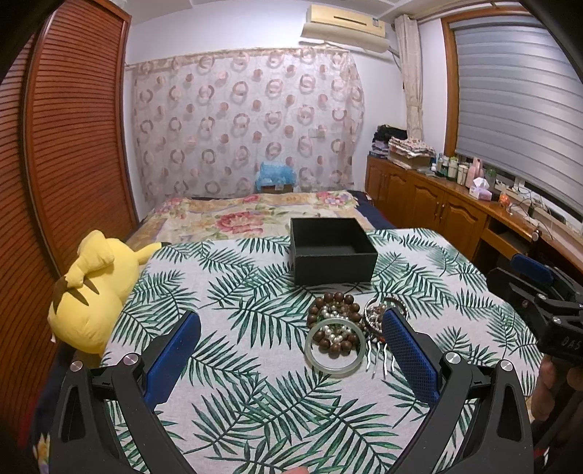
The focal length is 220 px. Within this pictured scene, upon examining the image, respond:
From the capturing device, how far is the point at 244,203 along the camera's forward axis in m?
1.441

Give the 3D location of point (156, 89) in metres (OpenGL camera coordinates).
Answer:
(-1.292, 1.522, -1.455)

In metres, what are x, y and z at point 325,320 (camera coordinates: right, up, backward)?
(0.042, -0.088, -0.264)

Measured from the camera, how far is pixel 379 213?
1.373 meters

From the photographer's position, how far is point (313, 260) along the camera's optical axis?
323mm

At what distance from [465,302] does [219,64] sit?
2.373 metres

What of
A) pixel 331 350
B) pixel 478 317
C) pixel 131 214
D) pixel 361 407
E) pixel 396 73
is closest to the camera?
pixel 361 407

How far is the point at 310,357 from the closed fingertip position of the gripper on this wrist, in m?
0.136

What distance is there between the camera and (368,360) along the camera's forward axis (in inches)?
9.12

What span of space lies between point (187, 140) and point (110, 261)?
174.6 cm

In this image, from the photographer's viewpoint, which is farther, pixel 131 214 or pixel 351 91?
pixel 351 91

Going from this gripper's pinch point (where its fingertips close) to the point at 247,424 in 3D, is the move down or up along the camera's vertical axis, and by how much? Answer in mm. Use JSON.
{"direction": "down", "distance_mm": 139}

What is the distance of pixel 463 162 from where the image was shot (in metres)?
1.398

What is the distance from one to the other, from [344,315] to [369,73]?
249.8cm

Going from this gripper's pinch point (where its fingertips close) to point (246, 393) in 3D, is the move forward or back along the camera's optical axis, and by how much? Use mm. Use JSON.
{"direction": "forward", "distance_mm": 69}

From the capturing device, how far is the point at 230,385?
20.6cm

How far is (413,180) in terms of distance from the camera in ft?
5.081

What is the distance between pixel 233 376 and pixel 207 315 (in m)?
0.105

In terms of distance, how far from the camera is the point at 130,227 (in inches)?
43.36

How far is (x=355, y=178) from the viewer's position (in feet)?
7.596

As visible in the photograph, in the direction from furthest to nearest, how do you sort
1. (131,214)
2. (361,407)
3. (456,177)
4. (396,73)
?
(396,73) > (456,177) > (131,214) > (361,407)

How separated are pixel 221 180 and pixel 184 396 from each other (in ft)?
7.028

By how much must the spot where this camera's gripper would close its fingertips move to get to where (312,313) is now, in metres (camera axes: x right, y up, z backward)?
(0.028, -0.052, -0.158)

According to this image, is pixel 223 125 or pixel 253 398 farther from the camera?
pixel 223 125

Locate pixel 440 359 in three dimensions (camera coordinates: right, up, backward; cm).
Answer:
(5.6, -4.1, -6.2)

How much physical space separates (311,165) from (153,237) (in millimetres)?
1679
